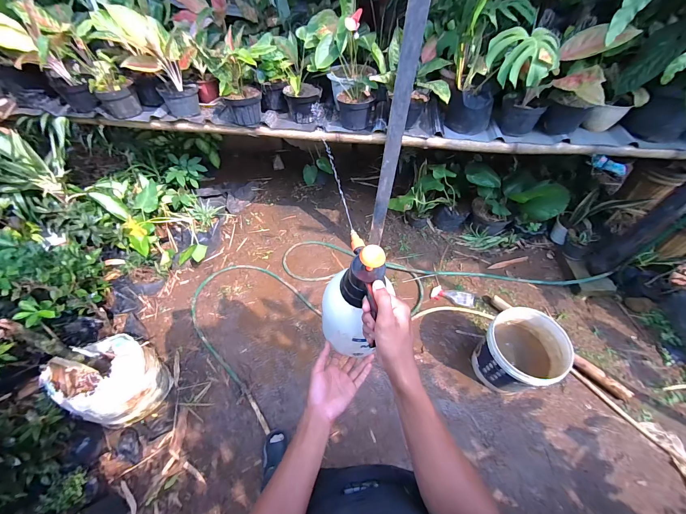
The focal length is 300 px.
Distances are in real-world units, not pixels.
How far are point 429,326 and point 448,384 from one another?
318mm

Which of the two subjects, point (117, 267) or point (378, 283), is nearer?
point (378, 283)

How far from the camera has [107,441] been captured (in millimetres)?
1355

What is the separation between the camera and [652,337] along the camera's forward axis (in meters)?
1.73

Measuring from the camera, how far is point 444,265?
2035 mm

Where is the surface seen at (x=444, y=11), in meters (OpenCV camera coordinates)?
(0.455, -1.098, 1.346)

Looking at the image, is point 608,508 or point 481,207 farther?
point 481,207

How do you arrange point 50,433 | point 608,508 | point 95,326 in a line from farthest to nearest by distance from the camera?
point 95,326
point 608,508
point 50,433

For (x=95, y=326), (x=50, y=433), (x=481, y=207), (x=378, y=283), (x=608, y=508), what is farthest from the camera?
(x=481, y=207)

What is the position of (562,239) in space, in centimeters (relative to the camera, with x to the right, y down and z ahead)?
(149.3, -12.0, 204.1)

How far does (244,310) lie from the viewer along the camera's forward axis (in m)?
1.81

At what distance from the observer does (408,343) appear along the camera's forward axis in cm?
39.0

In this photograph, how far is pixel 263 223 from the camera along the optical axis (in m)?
2.24

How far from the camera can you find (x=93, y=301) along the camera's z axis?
58.17 inches

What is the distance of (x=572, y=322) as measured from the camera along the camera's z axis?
1790 mm

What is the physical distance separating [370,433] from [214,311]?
110.1 cm

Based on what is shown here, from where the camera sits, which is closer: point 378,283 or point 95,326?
point 378,283

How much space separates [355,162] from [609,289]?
1999mm

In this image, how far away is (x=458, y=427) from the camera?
1.46m

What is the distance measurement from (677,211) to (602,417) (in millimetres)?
1053

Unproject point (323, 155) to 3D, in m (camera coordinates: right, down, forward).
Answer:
(-0.154, -0.794, 2.351)

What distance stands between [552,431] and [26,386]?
98.10 inches

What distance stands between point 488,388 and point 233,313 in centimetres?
146.7
